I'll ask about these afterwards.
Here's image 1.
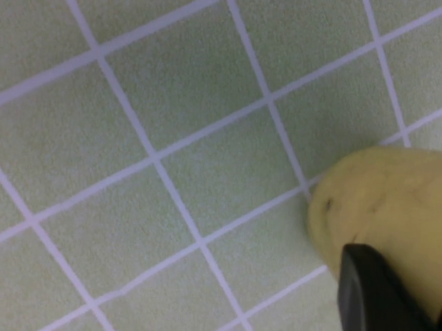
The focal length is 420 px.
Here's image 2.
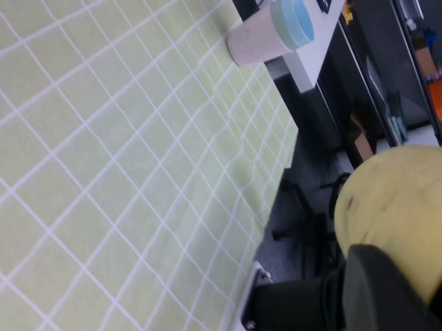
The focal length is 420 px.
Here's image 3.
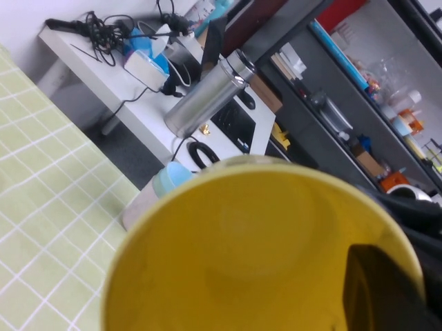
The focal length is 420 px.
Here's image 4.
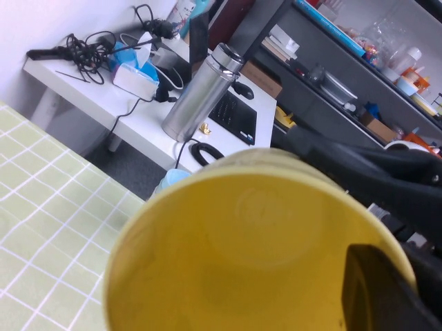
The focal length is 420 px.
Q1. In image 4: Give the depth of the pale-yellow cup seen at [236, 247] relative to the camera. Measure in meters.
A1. 0.174 m

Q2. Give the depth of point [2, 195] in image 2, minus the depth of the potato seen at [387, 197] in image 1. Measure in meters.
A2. 0.169 m

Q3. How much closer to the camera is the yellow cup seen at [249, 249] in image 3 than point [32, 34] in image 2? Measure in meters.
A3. 0.175 m

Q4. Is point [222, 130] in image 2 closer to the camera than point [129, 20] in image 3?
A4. Yes

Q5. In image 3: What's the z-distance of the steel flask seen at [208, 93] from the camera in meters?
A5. 0.961 m

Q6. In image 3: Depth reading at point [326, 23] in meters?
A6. 2.421 m

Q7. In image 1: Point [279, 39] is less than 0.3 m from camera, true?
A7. Yes

